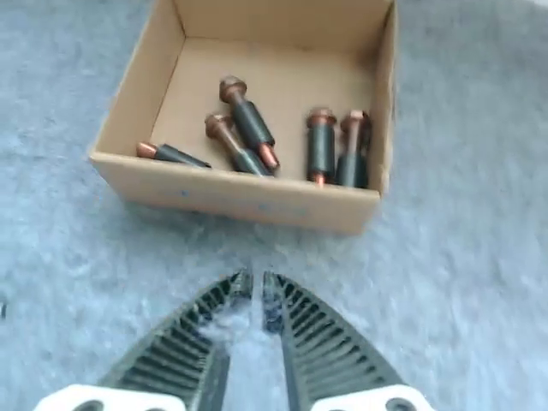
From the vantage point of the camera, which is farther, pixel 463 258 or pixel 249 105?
pixel 249 105

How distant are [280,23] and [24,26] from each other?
8.55 inches

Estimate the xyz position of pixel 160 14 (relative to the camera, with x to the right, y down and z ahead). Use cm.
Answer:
(-8.0, -12.4, 25.0)

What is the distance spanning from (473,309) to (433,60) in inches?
7.12

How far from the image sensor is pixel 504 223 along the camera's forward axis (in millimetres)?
237

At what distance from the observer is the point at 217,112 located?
0.270 metres

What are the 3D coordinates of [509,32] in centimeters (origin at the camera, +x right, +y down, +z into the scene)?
(17.3, -13.3, 29.6)

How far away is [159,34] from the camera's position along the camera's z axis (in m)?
0.254

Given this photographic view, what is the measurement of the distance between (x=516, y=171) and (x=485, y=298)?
0.089 m

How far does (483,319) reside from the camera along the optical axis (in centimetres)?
21.5

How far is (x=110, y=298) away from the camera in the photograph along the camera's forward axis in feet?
0.731

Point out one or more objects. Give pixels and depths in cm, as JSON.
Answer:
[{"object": "shallow brown cardboard box", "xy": [241, 203], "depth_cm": 22.0}]

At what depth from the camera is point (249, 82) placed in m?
0.278

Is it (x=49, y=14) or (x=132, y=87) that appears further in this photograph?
(x=49, y=14)

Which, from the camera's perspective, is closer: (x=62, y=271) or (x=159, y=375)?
(x=159, y=375)

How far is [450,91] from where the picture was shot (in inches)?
10.89

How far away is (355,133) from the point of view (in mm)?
243

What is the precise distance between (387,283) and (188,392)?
0.165 meters
